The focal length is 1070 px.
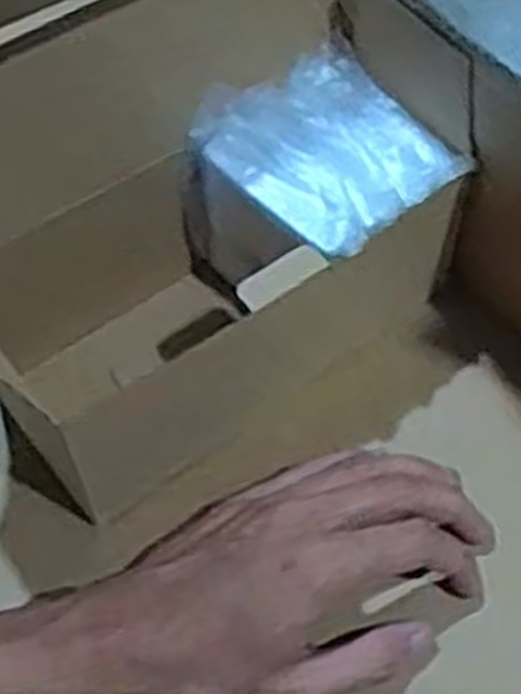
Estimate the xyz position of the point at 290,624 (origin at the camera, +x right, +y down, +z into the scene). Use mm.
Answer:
(12, 104, 413)

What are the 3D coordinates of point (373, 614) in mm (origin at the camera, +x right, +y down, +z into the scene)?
(49, 114, 464)

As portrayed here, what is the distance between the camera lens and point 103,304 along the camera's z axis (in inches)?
20.96

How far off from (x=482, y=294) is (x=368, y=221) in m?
0.100

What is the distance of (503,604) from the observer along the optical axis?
1.508 ft

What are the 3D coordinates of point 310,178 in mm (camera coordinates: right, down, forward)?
(23, -76, 474)

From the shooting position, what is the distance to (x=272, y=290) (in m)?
0.437

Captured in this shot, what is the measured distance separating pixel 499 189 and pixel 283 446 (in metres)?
0.157

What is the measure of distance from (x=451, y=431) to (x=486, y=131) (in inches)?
5.65

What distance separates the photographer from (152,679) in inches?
16.40

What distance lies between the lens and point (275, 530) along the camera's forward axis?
43.1cm

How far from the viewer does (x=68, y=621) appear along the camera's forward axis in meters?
0.425

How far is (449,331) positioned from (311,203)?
119 millimetres

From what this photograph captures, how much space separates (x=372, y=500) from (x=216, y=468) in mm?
90

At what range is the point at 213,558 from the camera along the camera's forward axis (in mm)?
432

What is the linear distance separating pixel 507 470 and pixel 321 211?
14.9 cm

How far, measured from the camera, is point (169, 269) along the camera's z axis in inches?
21.10

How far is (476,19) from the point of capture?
19.30 inches
